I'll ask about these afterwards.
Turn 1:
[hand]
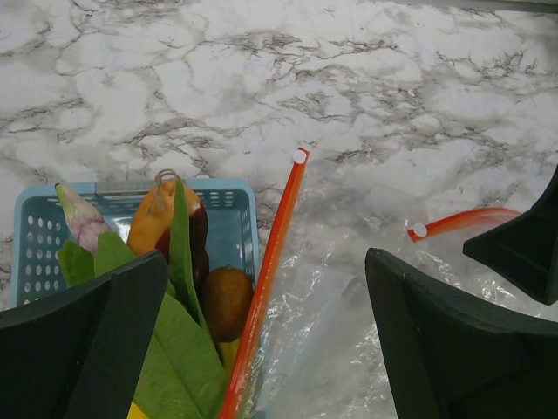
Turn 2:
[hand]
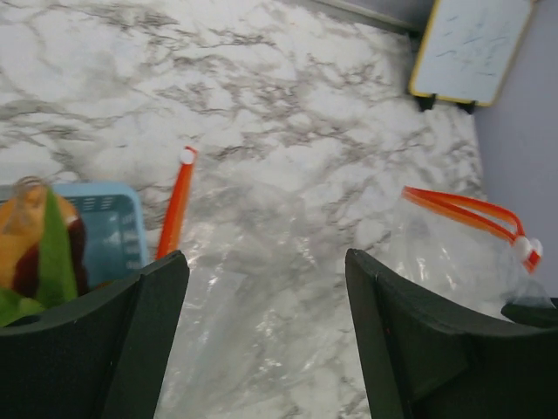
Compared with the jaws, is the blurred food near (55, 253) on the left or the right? Left.
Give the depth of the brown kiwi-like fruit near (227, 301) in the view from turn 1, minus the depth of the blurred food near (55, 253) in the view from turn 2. 6.0 centimetres.
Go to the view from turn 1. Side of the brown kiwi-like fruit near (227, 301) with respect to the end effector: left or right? Left.
